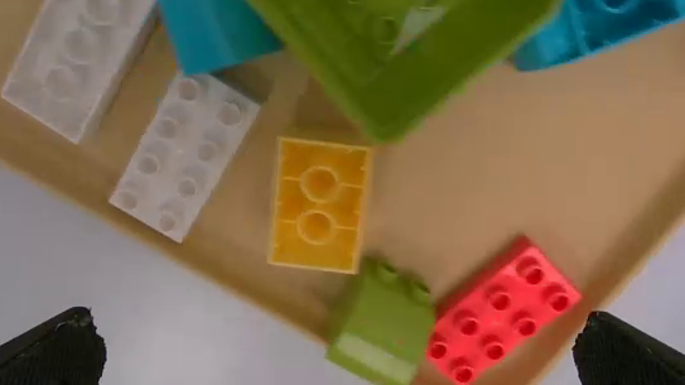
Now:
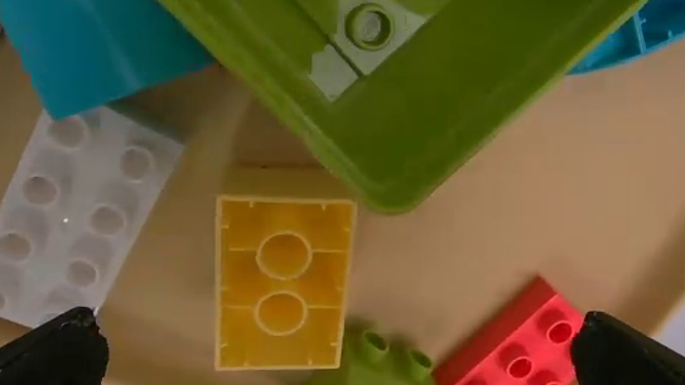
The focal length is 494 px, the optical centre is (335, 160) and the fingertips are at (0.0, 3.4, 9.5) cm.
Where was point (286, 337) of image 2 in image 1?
[318, 246]
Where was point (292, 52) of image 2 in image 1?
[333, 44]
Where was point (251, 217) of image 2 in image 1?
[300, 155]
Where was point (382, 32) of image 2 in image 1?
[393, 33]
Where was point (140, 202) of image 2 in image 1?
[229, 143]
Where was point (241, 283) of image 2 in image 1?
[290, 203]
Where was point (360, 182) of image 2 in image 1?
[370, 127]
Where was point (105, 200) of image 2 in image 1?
[207, 139]
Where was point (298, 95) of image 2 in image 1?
[336, 73]
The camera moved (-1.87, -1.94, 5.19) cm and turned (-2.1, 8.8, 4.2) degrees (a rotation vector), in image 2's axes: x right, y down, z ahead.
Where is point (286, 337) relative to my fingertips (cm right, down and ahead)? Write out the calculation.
Match in image 1: (318, 246)
Lens distortion: small
Without the rotation = (318, 246) rotated by (2.1, -8.8, -4.2) degrees = (247, 233)
Parallax in y = 233 − 337 = -104 px
Pixels from centre = 233 − 160 = 73 px
Depth = (focal length × move down − pixels from centre × move ahead) ÷ parallax = (494 × (-1.94) − 73 × 5.19) ÷ (-104) = (-958.36 − 378.87) ÷ (-104) = -1337.23 ÷ (-104) = 12.9 cm
Right of the camera = (x − centre x) × depth ÷ focal length = (286 − 335) × 12.9 ÷ 494 = -1.3 cm
Down from the camera = (y − centre y) × depth ÷ focal length = (337 − 160) × 12.9 ÷ 494 = 4.6 cm
Offset = (right, down, depth) − fingertips = (-1.3, 4.6, 12.9) − (0.0, 3.4, 9.5) = (-1.3, 1.2, 3.4) cm
Would closing now pinch that exact spot? no
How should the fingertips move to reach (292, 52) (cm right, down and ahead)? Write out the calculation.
Match in image 1: (333, 44)
Lens distortion: small
Without the rotation = (333, 44) rotated by (2.1, -8.8, -4.2) degrees = (247, 26)
Parallax in x = 247 − 292 = -45 px
Pixels from centre = 247 − 335 = -88 px
Depth = (focal length × move right − pixels from centre × move ahead) ÷ parallax = (494 × (-1.87) − (-88) × 5.19) ÷ (-45) = (-923.78 − (-456.72)) ÷ (-45) = -467.06 ÷ (-45) = 10.4 cm
Right of the camera = (x − centre x) × depth ÷ focal length = (292 − 335) × 10.4 ÷ 494 = -0.9 cm
Down from the camera = (y − centre y) × depth ÷ focal length = (52 − 160) × 10.4 ÷ 494 = -2.3 cm
Offset = (right, down, depth) − fingertips = (-0.9, -2.3, 10.4) − (0.0, 3.4, 9.5) = (-0.9, -5.7, 0.9) cm
Would closing now pinch that exact spot? no
